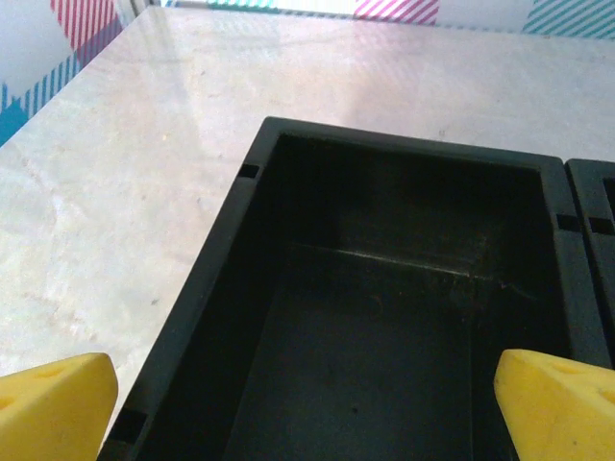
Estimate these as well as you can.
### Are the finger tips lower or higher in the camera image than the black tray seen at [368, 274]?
lower

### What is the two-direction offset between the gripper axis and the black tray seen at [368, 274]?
right 1.4 inches, down 1.4 inches

